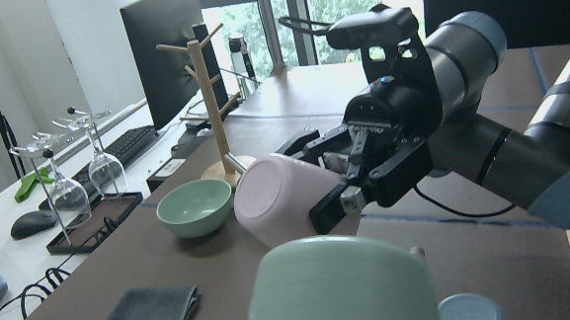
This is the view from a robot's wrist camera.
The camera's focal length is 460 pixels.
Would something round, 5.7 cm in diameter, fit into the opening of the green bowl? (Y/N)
Y
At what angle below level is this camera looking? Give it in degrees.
28°
